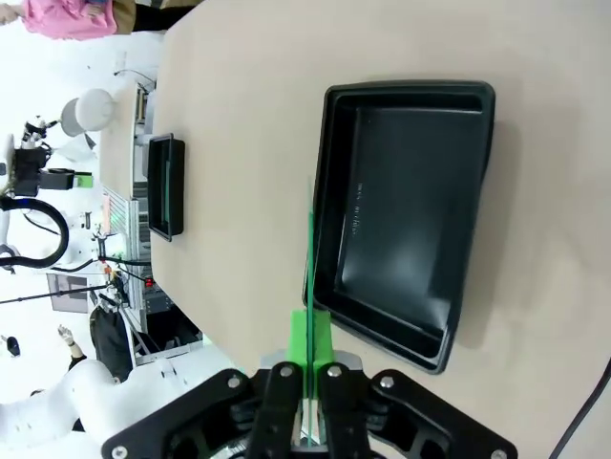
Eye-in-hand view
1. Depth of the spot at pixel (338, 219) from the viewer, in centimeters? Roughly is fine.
approx. 29 centimetres
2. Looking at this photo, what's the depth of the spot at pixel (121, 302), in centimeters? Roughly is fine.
approx. 177 centimetres
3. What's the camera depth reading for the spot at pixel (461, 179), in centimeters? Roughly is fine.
approx. 21 centimetres
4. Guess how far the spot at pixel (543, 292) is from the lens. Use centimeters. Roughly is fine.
approx. 18 centimetres
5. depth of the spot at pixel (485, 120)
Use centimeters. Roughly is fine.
approx. 17 centimetres
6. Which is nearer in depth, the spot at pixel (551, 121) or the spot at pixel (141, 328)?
the spot at pixel (551, 121)
